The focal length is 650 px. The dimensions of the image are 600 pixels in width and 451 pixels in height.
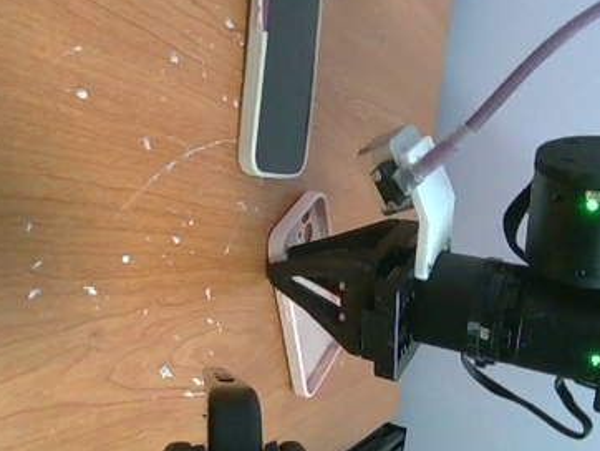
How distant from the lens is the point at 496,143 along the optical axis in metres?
0.816

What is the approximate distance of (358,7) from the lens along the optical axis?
53.2 cm

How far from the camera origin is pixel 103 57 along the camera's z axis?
27.1cm

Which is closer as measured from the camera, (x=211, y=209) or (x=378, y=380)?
(x=211, y=209)

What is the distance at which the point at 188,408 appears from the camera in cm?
36.4

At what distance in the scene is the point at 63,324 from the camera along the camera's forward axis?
0.870 ft

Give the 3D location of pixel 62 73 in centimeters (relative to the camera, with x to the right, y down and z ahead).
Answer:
(-9.4, -6.0, 25.0)

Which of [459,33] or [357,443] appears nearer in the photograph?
[357,443]

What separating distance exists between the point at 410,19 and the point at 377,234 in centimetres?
32.8

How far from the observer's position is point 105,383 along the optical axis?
0.294 m

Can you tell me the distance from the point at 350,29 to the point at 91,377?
1.145 ft

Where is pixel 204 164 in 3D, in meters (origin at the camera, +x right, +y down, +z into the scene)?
(-0.052, -0.033, 0.352)

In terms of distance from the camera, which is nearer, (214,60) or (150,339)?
(150,339)

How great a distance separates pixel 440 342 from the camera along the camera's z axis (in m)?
0.373

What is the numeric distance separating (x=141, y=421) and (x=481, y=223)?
0.585 metres

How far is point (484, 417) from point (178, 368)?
0.562m

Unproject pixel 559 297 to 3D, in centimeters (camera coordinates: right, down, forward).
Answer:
(13.0, 3.7, 34.4)

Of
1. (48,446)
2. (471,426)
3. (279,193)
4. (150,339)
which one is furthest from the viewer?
(471,426)

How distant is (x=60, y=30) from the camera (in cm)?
24.6

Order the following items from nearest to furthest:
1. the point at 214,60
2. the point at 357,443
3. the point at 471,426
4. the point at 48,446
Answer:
1. the point at 48,446
2. the point at 214,60
3. the point at 357,443
4. the point at 471,426

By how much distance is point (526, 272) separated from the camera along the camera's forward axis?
0.360 m

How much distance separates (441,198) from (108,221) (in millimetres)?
184
